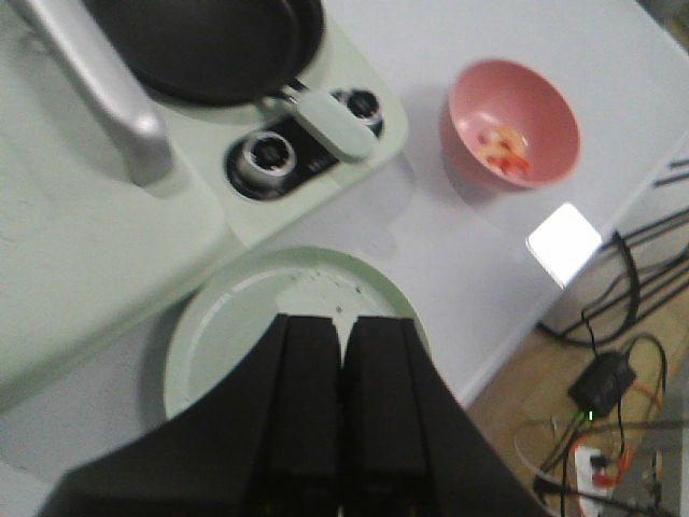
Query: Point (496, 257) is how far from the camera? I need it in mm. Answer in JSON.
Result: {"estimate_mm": 474}
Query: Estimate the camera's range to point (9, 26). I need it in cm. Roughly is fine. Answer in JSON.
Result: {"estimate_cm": 27}
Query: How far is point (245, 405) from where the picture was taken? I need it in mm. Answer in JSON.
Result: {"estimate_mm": 80}
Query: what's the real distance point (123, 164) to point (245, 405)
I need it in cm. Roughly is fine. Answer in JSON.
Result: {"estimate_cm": 22}
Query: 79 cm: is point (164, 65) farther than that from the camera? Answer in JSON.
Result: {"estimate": false}
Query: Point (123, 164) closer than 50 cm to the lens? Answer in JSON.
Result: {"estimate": true}
